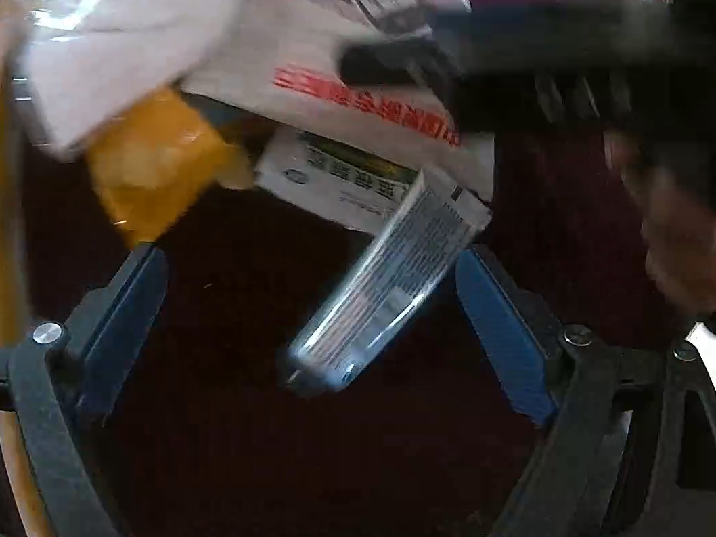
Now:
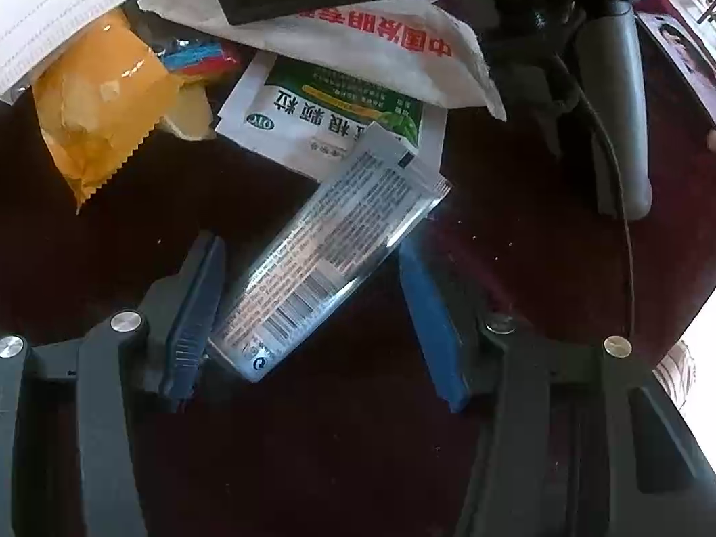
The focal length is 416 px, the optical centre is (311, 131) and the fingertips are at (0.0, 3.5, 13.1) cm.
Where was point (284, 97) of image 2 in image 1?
[315, 155]
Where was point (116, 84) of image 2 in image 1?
[173, 148]
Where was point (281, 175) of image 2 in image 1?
[313, 221]
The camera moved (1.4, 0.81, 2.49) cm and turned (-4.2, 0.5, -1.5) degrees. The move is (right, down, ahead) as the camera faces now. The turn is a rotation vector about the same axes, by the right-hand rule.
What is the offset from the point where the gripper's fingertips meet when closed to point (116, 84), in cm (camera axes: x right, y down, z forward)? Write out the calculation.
Same point in image 1: (173, 148)
Lens distortion: too large to triangulate
Depth by eye ≈ 12.1 cm
Right of the camera ≈ -6.2 cm
Down from the camera ≈ -1.5 cm
From the fingertips = (right, down, depth) - fingertips = (-6.2, -1.5, 12.1) - (0.0, 3.5, 13.1) = (-6.2, -5.0, -1.0) cm
Between the fingers? no
